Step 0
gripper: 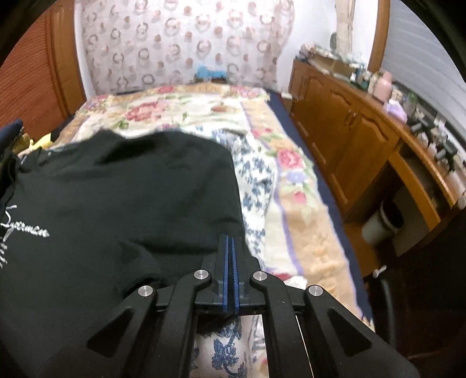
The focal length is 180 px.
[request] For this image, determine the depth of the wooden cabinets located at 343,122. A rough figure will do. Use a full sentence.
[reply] Seen from the camera, the wooden cabinets located at 343,122 lies at a depth of 94 cm.
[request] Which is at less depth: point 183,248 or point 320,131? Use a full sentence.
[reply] Looking at point 183,248 and point 320,131, the camera sits closer to point 183,248.
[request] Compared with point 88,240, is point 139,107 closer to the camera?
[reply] no
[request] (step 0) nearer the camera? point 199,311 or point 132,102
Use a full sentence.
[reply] Comparing point 199,311 and point 132,102, the smaller distance from the camera belongs to point 199,311.
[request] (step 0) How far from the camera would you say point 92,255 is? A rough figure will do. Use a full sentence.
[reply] The camera is separated from point 92,255 by 11 cm.
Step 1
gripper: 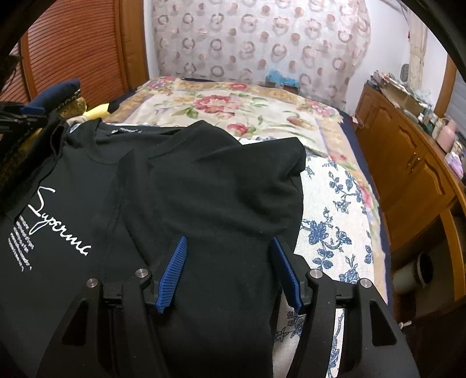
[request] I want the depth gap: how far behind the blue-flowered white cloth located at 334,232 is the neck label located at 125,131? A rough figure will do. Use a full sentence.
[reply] The extra depth of the neck label located at 125,131 over the blue-flowered white cloth located at 334,232 is 8 cm.
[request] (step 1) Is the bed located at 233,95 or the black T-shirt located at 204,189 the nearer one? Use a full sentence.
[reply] Looking at the bed located at 233,95 and the black T-shirt located at 204,189, the camera sits closer to the black T-shirt.
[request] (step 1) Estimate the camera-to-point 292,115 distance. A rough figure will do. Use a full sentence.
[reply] The z-distance from the camera to point 292,115 is 86 cm.
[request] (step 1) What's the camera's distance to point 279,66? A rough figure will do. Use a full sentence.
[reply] The range from the camera to point 279,66 is 141 cm.
